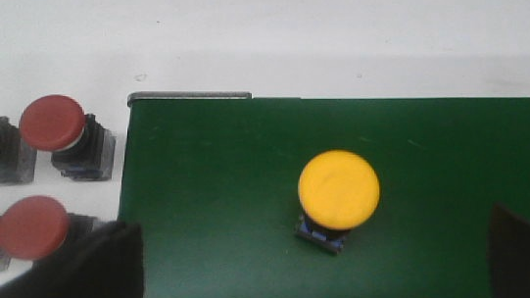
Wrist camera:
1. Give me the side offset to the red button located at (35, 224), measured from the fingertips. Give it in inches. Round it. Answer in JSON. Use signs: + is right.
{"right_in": -6}
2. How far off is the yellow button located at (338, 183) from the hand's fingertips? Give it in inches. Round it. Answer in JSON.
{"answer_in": 5}
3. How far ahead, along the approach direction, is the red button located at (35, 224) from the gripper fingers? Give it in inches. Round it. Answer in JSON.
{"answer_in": 6}
